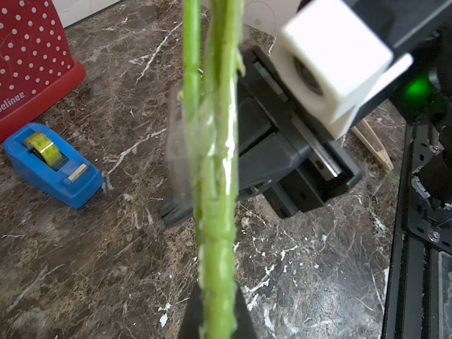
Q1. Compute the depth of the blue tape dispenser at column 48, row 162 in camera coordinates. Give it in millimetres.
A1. 329

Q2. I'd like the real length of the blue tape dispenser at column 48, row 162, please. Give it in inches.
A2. 4.9

